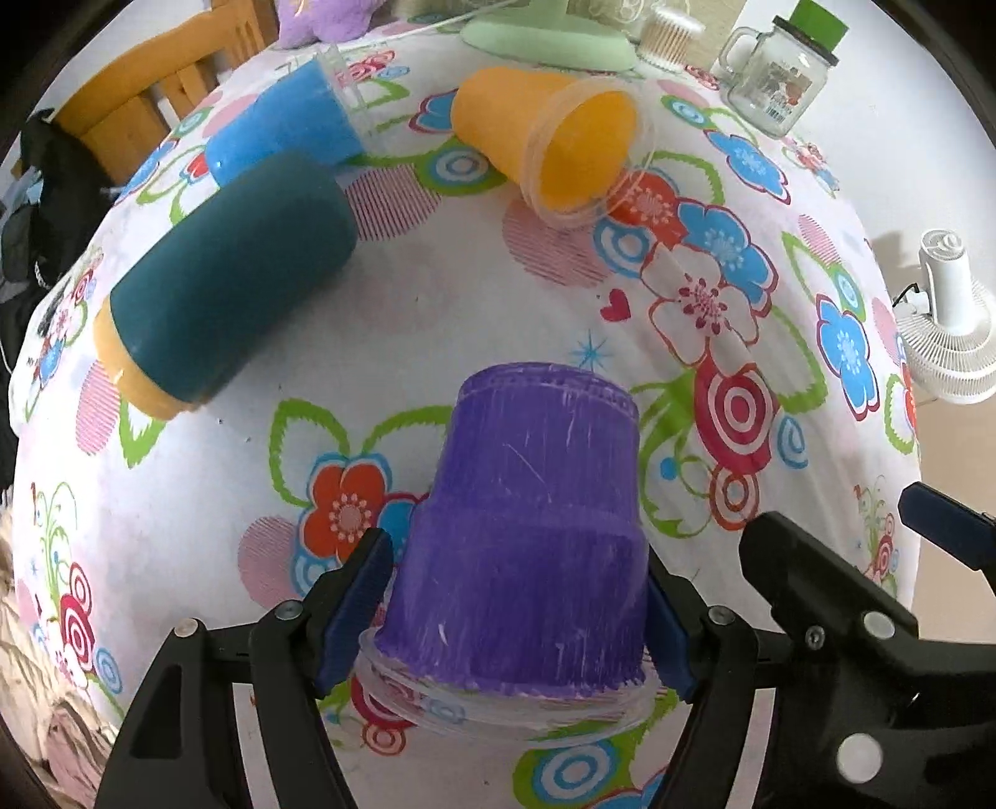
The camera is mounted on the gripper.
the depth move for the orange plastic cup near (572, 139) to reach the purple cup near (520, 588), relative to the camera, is closer
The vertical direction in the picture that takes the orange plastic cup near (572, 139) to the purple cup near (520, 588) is down.
